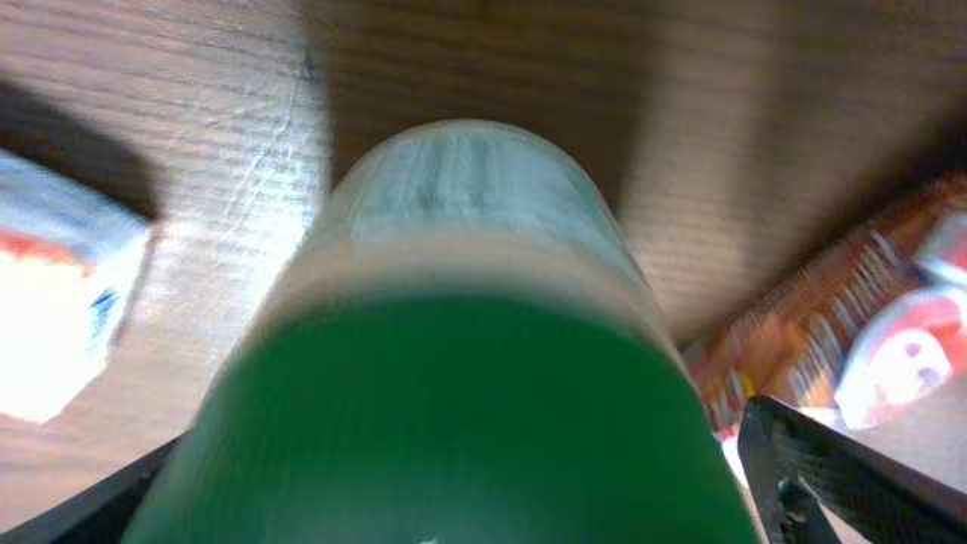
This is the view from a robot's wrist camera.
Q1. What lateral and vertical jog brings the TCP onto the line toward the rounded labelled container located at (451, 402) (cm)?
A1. left by 0.2 cm, up by 3.8 cm

